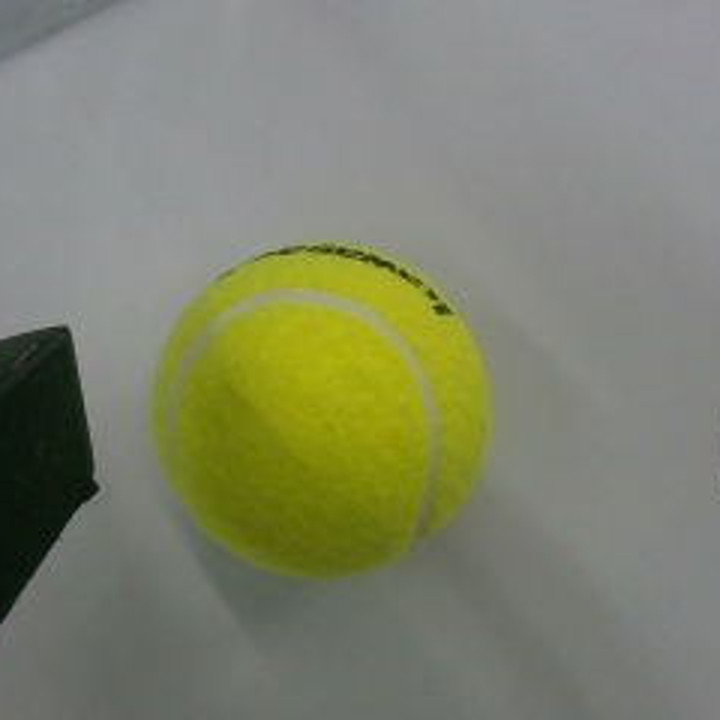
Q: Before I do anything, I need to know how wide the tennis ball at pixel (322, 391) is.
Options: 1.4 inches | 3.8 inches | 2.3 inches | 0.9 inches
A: 2.3 inches
